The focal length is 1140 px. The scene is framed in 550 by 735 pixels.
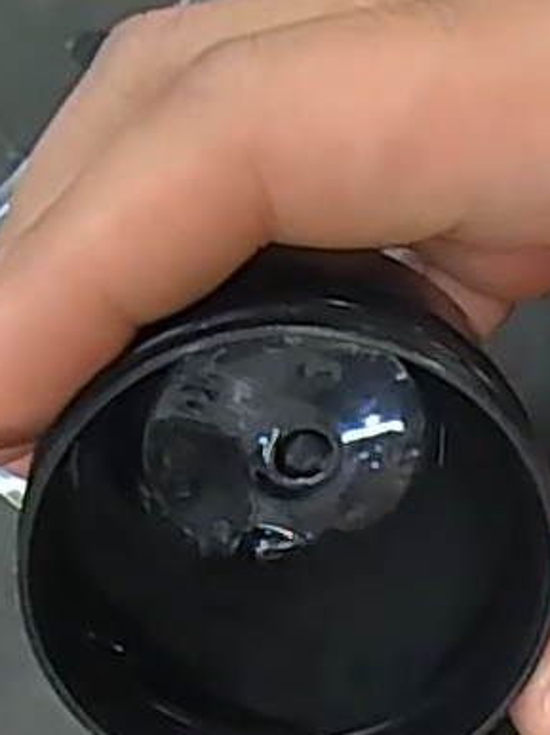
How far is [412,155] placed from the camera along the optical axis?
122 mm

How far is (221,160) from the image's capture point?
4.84 inches

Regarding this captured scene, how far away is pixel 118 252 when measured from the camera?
0.126 m

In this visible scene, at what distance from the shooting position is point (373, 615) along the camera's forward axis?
0.572 feet

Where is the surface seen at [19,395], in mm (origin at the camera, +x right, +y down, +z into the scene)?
(-29, 3, 132)

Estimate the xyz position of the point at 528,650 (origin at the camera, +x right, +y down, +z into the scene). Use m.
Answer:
(0.032, 0.036, 0.142)

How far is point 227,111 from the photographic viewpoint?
0.122 metres

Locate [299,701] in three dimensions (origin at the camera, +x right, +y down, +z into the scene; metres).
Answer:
(0.004, 0.051, 0.171)

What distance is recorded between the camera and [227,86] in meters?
0.123

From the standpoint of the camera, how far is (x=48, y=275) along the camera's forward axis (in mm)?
128

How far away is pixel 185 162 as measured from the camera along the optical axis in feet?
0.406

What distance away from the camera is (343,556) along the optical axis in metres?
0.178

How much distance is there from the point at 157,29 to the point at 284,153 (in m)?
0.035
